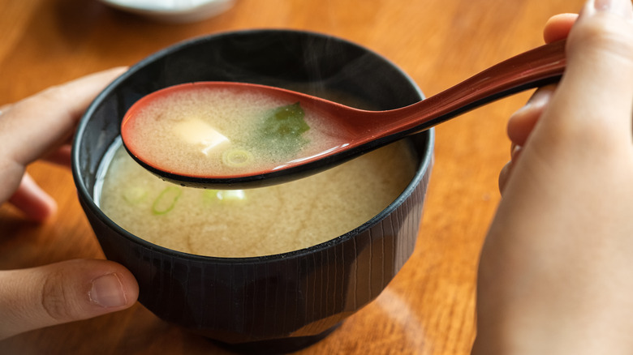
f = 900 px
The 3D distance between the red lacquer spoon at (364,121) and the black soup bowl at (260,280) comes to 6.7 centimeters.
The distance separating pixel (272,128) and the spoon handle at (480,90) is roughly 8.6 centimeters.
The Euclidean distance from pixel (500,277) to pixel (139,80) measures 17.4 centimeters.
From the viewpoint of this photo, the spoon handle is 26.1 centimeters away.
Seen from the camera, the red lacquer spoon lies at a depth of 29.7 centimeters.
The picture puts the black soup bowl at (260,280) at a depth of 26.6 centimeters.
